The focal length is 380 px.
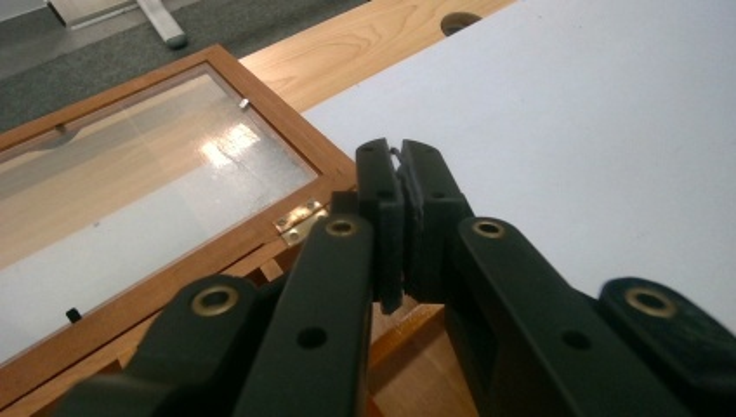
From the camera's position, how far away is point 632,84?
30.9cm

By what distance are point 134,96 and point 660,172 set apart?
37.7cm

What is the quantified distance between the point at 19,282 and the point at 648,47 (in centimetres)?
49.2

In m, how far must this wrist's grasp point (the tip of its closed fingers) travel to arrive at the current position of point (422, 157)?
0.014

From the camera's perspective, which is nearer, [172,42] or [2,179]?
[2,179]

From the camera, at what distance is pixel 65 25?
1.291m

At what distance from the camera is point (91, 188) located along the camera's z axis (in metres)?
0.235

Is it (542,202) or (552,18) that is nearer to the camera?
(542,202)

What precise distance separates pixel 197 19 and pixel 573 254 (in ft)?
4.793

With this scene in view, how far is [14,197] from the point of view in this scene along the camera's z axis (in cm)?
22.7

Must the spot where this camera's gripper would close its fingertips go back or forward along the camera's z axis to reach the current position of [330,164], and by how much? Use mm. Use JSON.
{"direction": "forward", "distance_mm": 93}

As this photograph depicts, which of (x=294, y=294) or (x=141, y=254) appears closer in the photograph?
(x=294, y=294)

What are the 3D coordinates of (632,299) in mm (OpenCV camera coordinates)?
(45, 15, 63)

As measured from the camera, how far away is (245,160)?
0.752ft

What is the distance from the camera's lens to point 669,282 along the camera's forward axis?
0.746 feet

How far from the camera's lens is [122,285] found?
20.4cm

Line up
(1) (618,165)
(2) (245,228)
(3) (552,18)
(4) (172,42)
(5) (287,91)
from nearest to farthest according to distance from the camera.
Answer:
(2) (245,228) < (1) (618,165) < (5) (287,91) < (3) (552,18) < (4) (172,42)

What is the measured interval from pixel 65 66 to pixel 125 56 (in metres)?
0.180

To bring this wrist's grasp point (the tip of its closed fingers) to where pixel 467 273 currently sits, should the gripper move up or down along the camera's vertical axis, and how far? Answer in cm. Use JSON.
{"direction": "down", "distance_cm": 1.8}

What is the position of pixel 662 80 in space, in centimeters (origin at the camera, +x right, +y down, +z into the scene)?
(24.6, -10.7, 31.2)

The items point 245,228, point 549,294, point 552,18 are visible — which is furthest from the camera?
point 552,18

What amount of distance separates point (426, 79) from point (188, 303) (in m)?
0.274

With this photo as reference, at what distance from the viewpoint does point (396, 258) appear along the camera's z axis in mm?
92

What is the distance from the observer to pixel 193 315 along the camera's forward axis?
6.0 cm

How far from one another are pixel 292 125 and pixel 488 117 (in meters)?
0.149

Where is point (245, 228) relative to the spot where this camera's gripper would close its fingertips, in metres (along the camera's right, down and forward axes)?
(-0.063, 0.014, 0.071)

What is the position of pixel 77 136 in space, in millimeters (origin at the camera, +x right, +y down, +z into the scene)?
(-195, -49, 251)
